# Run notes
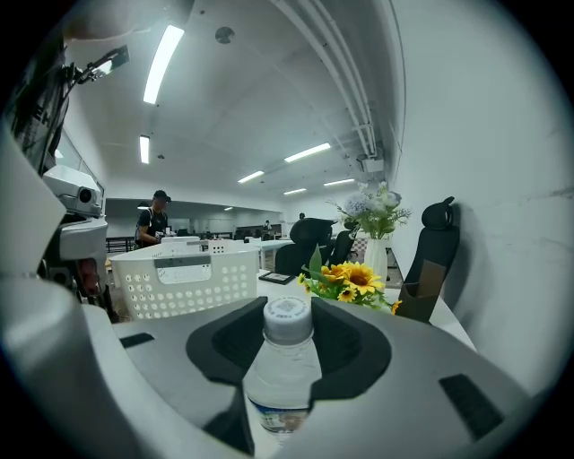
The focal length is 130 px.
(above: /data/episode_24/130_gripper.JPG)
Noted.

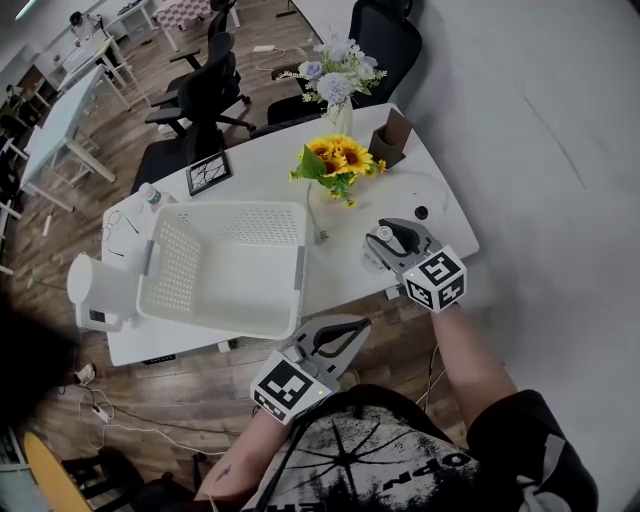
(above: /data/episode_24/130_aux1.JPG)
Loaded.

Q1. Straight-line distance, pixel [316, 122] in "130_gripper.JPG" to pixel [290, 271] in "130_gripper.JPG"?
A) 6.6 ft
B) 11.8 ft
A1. B

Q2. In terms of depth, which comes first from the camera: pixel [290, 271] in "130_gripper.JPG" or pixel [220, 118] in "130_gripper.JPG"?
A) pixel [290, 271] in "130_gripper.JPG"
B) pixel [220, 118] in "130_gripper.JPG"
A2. A

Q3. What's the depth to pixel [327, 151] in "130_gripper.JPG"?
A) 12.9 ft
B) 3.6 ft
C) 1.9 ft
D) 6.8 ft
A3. A

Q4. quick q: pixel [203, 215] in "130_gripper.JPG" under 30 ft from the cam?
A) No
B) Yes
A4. B

